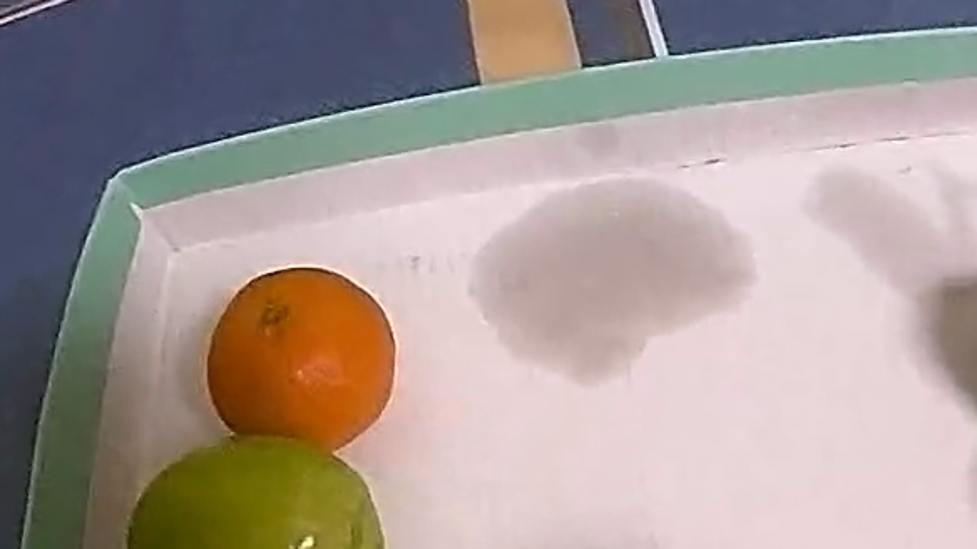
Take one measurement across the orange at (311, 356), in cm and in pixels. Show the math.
Actual size: about 3.7 cm
Endpoints: (210, 339), (393, 370)
Size in pixels = sqrt((393 - 210)^2 + (370 - 339)^2) = 186 px
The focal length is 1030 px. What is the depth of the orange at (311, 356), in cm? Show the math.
Distance from the camera = focal length * actual size / size in pixels = 1030 * 3.7 / 186 = 20.5 cm
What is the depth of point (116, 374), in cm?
21.7
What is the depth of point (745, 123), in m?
0.22
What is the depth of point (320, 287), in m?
0.20
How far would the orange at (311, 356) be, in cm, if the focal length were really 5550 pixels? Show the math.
Distance from the camera = focal length * actual size / size in pixels = 5550 * 3.7 / 186 = 110.4 cm
